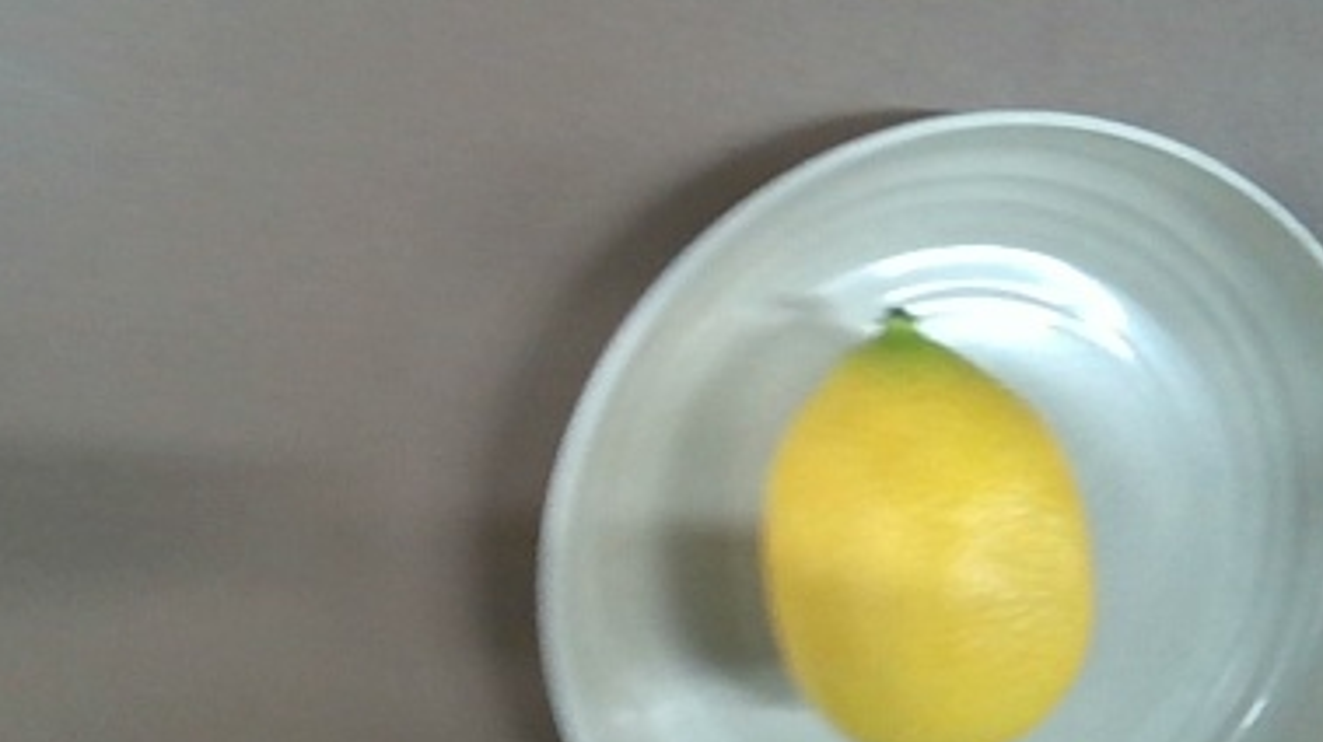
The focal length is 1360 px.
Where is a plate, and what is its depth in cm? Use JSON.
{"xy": [1191, 344], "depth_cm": 29.8}
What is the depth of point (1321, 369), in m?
0.29
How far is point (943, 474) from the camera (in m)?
0.24
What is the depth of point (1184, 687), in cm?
31.3
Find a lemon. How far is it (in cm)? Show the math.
Pixel: (925, 572)
Edge pixels: (784, 434), (1070, 687)
Apparent span = sqrt((1070 - 784)^2 + (687 - 434)^2) = 382 px
True span: about 7.1 cm
Depth = focal length * true span / apparent span = 1360 * 7.1 / 382 = 25.3 cm
